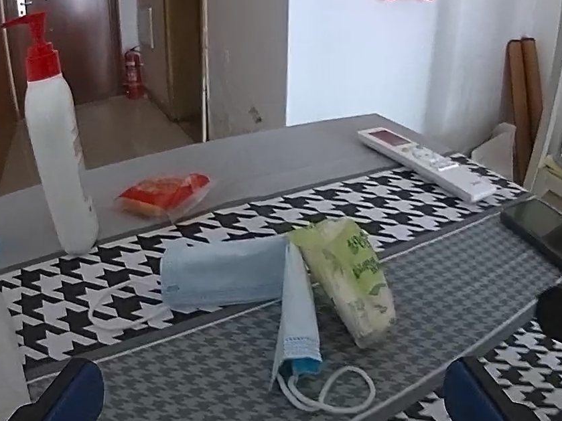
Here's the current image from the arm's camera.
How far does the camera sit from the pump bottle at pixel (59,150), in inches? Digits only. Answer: 10.7
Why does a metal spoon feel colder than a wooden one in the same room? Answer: Metal conducts heat away from your hand faster than wood does, so it feels colder.
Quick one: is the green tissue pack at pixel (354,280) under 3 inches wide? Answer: yep
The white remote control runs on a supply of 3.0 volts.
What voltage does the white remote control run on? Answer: The white remote control runs on 3.0 volts.
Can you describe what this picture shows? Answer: A table with a black-and-white patterned covering holds a few everyday items, with a doorway and white walls behind it.
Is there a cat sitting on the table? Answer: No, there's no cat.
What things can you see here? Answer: I can see a pump bottle, a red packet, light blue face masks, a green and white packet, a white remote control, a table and a fire extinguisher.
